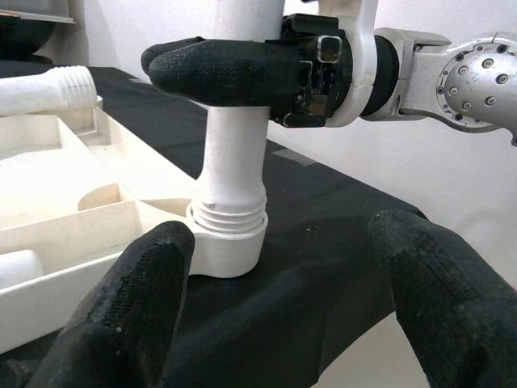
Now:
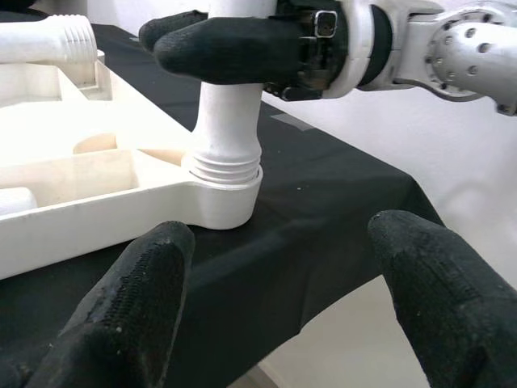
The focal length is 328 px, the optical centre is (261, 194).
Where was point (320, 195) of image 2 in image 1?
[328, 234]
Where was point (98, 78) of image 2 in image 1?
[96, 123]
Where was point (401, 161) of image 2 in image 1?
[406, 192]
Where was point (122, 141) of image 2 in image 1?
[125, 191]
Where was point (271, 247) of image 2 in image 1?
[283, 296]
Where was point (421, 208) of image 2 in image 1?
hidden
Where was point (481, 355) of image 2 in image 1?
on the gripper
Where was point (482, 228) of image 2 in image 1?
[498, 259]
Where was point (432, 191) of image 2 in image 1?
[442, 222]
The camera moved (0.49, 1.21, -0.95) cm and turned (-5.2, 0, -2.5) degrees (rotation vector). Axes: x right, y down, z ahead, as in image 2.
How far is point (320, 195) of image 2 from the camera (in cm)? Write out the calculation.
In image 1: (328, 234)
Lens distortion: small
Corrected for the turn = (328, 234) rotated by (5.2, 0, 2.5) degrees = (326, 207)
Shift in y = 207 - 195 = 12 px
Pixels from centre = 207 - 194 = 13 px
Depth = (focal length * move down - pixels from centre * move ahead) / shift = (328 * 1.21 - 13 * (-0.95)) / 12 = (396.88 - (-12.35)) / 12 = 409.23 / 12 = 34.1 cm
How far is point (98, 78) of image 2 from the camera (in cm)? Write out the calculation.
In image 1: (96, 123)
Lens distortion: small
Corrected for the turn = (96, 123) rotated by (5.2, 0, 2.5) degrees = (96, 84)
Shift in y = 84 - 78 = 6 px, too small to triangulate
Depth by eye ~ 44.9 cm
